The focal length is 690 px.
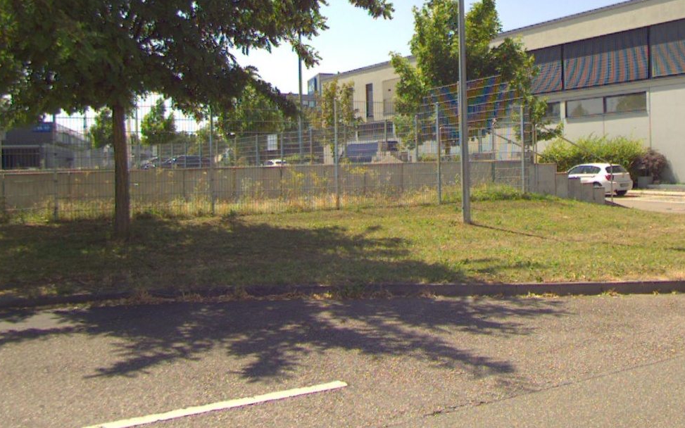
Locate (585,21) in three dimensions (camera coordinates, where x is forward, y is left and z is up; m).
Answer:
(36.64, -13.33, 10.13)

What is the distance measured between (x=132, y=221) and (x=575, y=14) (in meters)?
33.1

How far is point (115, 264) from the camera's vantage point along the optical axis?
26.1 feet

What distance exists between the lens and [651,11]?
108 feet

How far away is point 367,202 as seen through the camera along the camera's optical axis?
13598mm

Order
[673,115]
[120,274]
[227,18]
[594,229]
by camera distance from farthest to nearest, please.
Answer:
[673,115] → [594,229] → [227,18] → [120,274]

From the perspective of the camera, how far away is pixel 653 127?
3354 centimetres

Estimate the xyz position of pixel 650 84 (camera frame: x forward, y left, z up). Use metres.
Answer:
(33.52, -15.44, 6.19)

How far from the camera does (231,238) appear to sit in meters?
9.67

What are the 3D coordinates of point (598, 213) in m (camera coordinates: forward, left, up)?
(13.92, -5.23, 0.01)

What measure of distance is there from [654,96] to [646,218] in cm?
2243

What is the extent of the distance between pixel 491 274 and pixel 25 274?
496 centimetres

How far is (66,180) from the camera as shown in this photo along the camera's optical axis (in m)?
12.3

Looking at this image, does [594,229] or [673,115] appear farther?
[673,115]

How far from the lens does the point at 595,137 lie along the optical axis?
3487cm

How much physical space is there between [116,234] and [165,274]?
234 centimetres

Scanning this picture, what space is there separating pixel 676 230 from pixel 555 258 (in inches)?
177

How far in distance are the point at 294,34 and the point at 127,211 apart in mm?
4052

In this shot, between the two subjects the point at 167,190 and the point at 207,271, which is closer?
the point at 207,271

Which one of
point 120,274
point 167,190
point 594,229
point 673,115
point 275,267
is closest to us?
point 120,274

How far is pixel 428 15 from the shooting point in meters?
19.8

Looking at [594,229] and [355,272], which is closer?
[355,272]

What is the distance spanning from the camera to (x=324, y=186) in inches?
581
